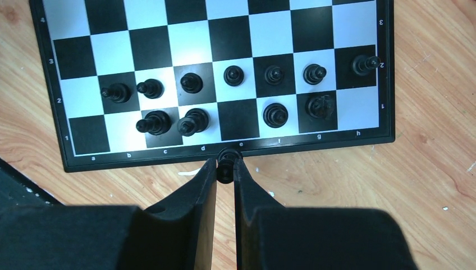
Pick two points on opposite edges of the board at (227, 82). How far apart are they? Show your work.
Real size ≈ 27.6 cm
Opposite edges: (47, 86), (393, 80)
Apparent size = √((393 − 47)² + (86 − 80)²) = 346 px
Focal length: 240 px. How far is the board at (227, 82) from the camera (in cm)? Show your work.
Distance from the camera = focal length × real size / apparent size = 240 × 27.6 / 346 = 19.1 cm
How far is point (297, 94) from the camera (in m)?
0.189
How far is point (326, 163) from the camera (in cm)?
21.4
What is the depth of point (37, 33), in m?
0.190
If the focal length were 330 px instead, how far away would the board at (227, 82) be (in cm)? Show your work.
Distance from the camera = focal length × real size / apparent size = 330 × 27.6 / 346 = 26.3 cm
